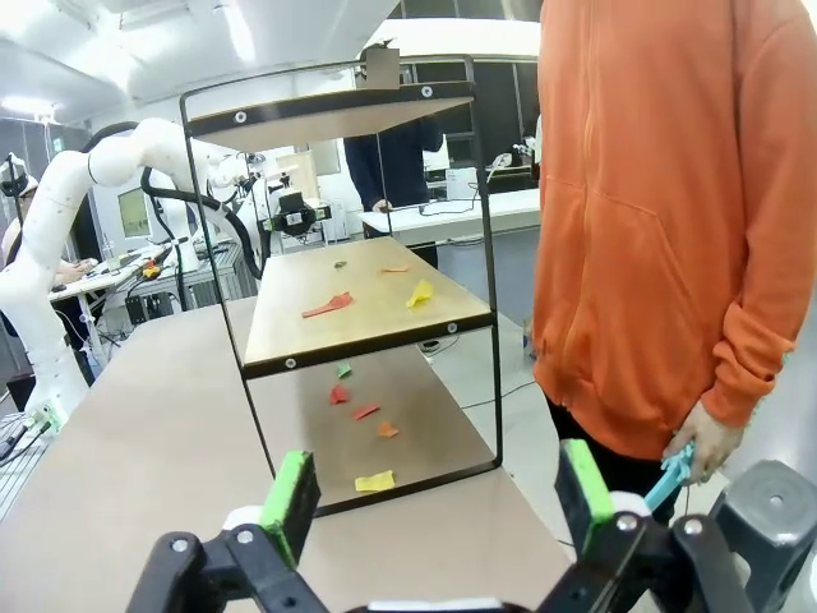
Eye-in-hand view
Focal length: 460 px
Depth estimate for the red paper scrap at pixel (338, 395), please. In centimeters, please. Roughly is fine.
60 cm

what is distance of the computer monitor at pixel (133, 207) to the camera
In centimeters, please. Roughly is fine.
290 cm

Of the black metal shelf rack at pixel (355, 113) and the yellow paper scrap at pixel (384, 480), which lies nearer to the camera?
the black metal shelf rack

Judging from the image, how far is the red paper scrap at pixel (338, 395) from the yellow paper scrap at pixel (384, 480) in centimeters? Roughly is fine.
19 cm

